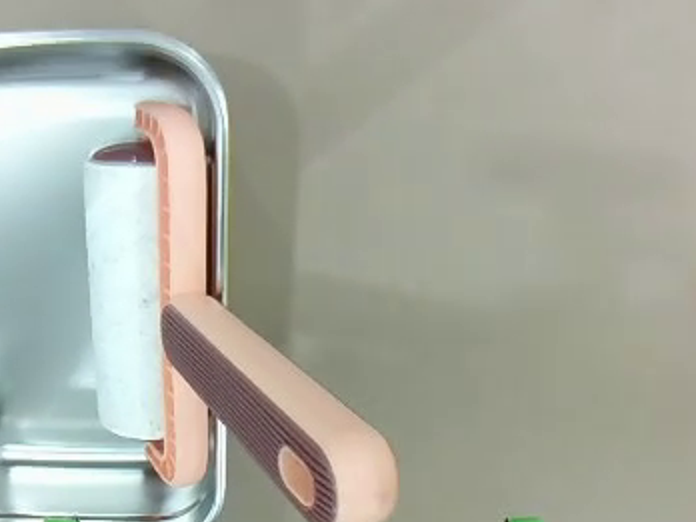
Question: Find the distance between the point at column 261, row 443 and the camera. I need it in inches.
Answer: Somewhere near 6.6 in.

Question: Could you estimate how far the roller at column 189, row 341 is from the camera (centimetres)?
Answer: Approximately 20.8 cm.

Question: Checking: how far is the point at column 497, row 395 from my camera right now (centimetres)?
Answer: Roughly 32.2 cm.

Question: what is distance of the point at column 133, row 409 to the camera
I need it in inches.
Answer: Depth: 9.7 in.

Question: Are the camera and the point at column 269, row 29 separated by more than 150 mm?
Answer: Yes

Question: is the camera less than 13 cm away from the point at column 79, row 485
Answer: No

